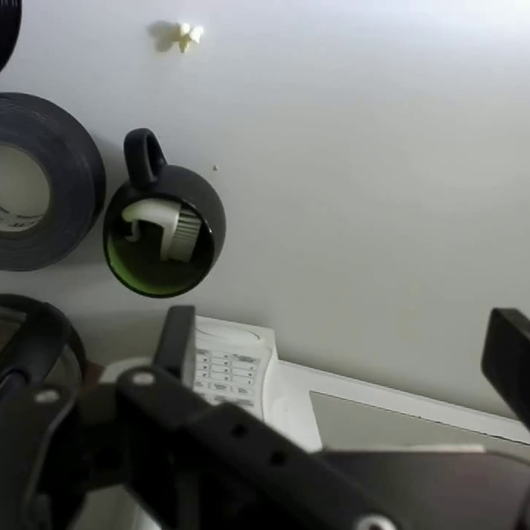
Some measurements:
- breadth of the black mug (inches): 3.8
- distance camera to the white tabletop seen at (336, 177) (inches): 20.3
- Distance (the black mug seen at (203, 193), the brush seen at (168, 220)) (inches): 1.5
